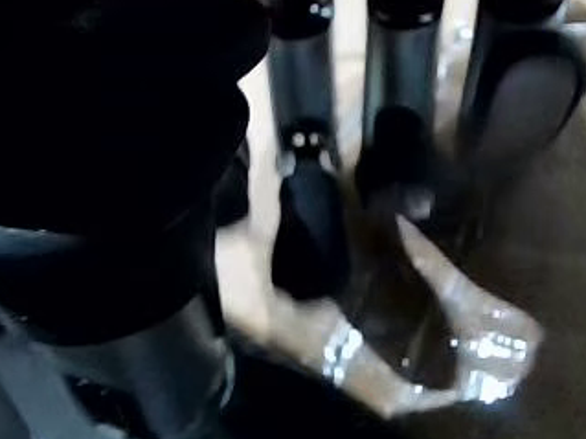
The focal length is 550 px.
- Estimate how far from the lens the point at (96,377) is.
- I'd say 82 mm.
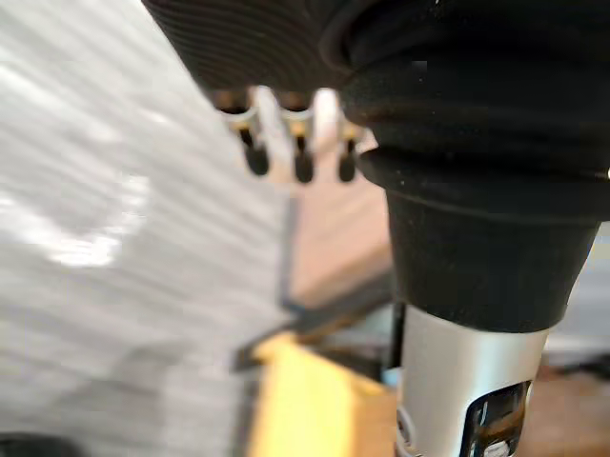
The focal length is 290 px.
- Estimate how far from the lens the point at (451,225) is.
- I'd say 57 mm.
